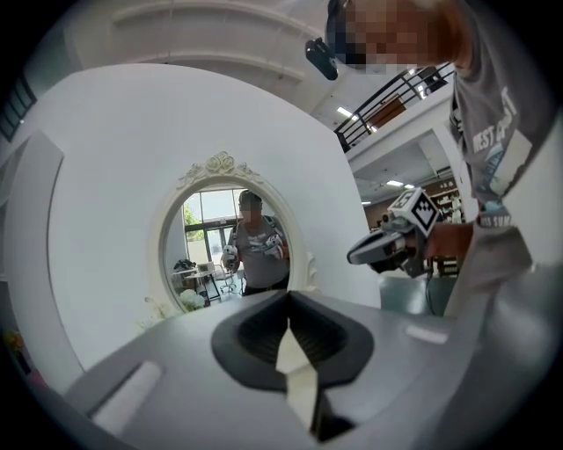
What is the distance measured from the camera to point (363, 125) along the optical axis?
2377 mm

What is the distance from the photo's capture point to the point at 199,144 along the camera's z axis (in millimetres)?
445

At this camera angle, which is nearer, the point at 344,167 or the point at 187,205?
the point at 187,205

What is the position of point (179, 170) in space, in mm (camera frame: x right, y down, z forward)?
(-387, -198, 392)

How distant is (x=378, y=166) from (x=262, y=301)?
404.3 cm

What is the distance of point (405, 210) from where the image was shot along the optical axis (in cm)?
19.5

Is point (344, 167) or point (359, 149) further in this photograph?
point (359, 149)

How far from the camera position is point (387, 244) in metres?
0.196

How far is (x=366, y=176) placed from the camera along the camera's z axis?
11.536ft

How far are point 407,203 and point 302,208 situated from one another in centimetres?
44.3

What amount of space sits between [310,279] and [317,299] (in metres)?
0.461

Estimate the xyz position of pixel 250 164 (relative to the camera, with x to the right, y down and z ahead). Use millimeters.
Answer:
(-147, -249, 520)

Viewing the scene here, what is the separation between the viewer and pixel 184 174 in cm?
36.9

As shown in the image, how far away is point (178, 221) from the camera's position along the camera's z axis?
1.268 feet

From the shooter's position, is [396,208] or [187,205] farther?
[187,205]

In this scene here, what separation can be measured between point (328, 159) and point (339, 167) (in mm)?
106

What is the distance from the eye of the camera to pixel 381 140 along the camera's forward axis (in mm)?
2126

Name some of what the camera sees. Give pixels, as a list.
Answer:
- oval mirror [233, 250]
